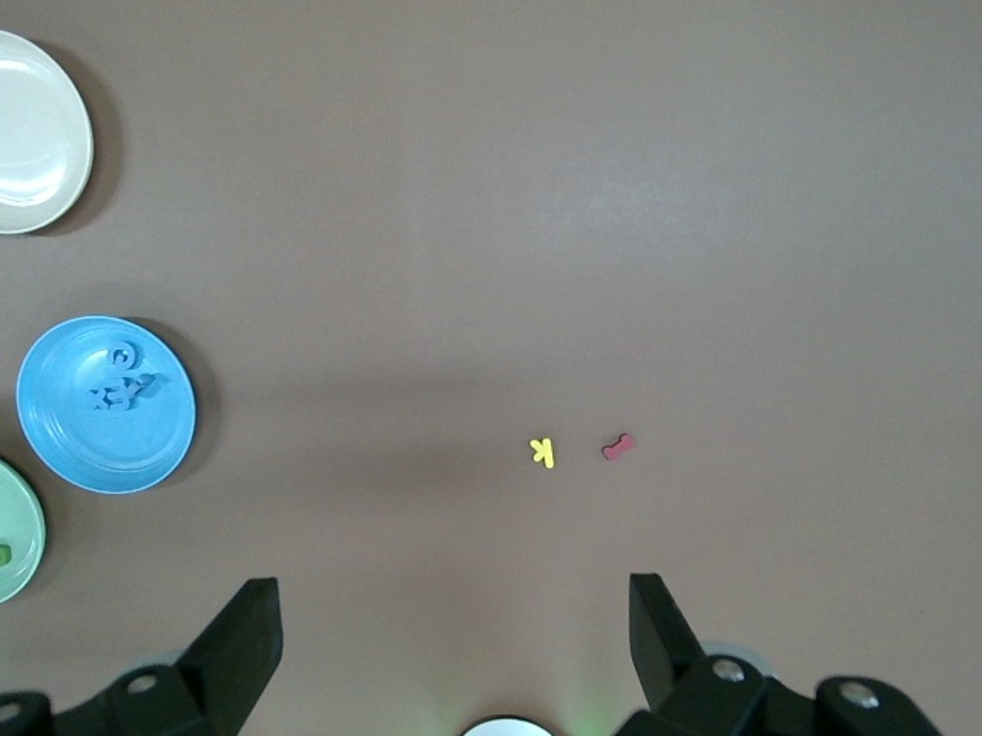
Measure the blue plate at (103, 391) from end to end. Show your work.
Actual size ≈ 19.5 cm
Opposite edges: (40, 338), (171, 469)
Apparent size = √((171 - 40)² + (469 - 338)²) = 185 px
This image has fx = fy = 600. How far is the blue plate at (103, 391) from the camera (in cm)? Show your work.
Depth = focal length × actual size / apparent size = 600 × 19.5 / 185 = 63.2 cm
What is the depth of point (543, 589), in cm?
68.1
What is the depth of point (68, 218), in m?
0.63
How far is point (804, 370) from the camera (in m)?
0.63
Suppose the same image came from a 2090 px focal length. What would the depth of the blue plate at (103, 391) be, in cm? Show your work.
Depth = focal length × actual size / apparent size = 2090 × 19.5 / 185 = 220.3 cm
